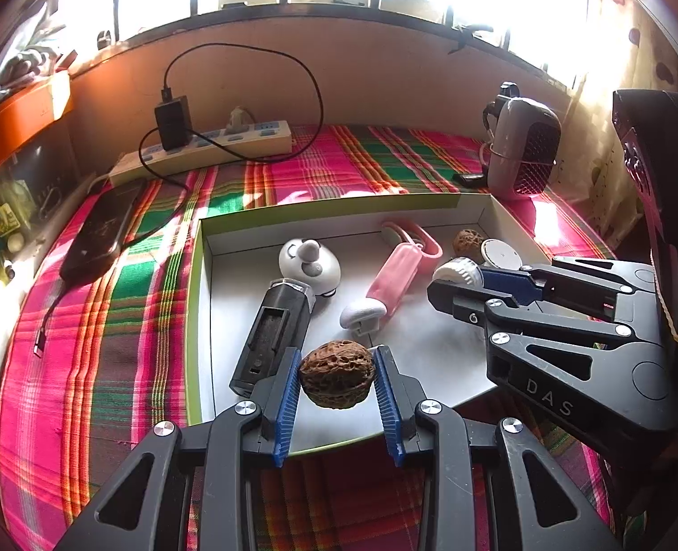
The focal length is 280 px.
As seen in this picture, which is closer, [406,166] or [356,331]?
[356,331]

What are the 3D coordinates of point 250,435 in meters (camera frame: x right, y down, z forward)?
(-0.026, 0.047, 0.069)

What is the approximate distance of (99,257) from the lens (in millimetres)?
167

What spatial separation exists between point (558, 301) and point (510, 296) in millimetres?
42

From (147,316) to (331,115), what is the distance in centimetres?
40.7

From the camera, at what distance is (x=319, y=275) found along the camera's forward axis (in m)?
0.16

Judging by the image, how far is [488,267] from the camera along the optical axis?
143 millimetres

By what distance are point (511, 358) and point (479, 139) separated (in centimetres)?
55.4

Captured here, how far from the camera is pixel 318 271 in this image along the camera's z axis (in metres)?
0.16

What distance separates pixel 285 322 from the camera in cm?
13.3

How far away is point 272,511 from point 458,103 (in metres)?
0.60

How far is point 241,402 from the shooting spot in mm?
78

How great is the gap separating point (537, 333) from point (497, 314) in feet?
0.07

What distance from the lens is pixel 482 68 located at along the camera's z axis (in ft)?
1.17

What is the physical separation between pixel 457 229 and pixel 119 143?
0.53 metres

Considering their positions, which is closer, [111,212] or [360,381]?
[360,381]

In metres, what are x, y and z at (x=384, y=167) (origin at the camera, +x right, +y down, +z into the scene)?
(0.054, -0.130, 0.312)

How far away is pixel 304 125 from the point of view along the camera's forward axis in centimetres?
40.3

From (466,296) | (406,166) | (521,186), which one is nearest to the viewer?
(466,296)

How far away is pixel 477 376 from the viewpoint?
0.14 meters

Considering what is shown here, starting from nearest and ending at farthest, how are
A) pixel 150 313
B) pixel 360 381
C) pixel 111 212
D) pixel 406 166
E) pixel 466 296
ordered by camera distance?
pixel 360 381, pixel 466 296, pixel 150 313, pixel 111 212, pixel 406 166

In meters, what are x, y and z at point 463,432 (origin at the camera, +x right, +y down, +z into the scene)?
(0.036, 0.044, 0.063)
